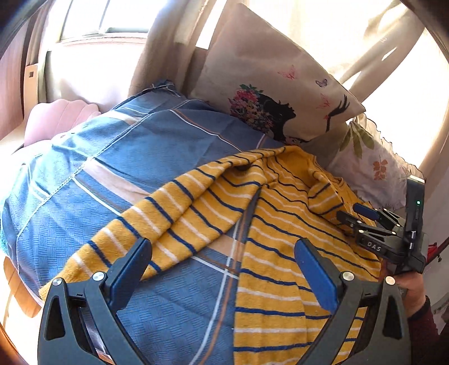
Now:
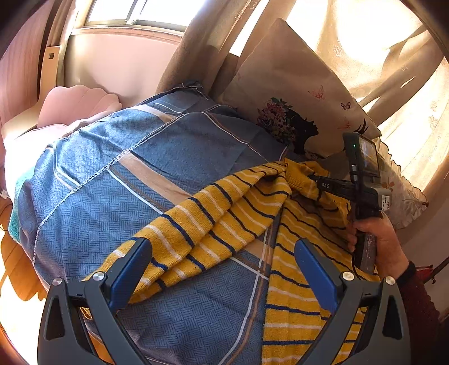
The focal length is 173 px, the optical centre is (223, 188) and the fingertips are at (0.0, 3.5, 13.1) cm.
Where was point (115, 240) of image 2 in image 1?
[78, 244]
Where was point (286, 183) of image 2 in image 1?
[260, 172]
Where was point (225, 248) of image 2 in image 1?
[184, 247]
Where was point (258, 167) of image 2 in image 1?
[227, 158]
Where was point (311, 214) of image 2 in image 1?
[293, 203]
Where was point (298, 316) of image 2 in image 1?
[275, 319]
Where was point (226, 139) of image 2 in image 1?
[194, 134]
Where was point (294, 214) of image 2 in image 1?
[271, 204]
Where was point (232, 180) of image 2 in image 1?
[192, 174]
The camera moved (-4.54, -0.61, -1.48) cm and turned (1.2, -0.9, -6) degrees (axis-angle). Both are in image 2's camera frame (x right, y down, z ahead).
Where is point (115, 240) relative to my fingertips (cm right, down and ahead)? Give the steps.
In image 1: (78, 244)
Lens distortion: too large to triangulate
Depth by eye ≈ 13.6 cm
Right of the camera ≈ -10.3 cm
Down from the camera ≈ 4.9 cm
From the fingertips = (right, down, depth) - fingertips = (-10.3, 4.9, 13.6) - (0.0, 3.5, 13.1) = (-10.3, 1.4, 0.5) cm
Would the fingertips close on that exact spot? no
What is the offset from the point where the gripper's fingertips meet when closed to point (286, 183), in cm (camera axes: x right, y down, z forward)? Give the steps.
In image 1: (260, 172)
Lens distortion: too large to triangulate
Depth by eye ≈ 26.7 cm
Right of the camera ≈ 10.2 cm
Down from the camera ≈ -0.8 cm
From the fingertips = (right, down, depth) - fingertips = (10.2, -0.8, 26.7) - (0.0, 3.5, 13.1) = (10.2, -4.3, 13.6) cm
Would the fingertips close on that exact spot? no
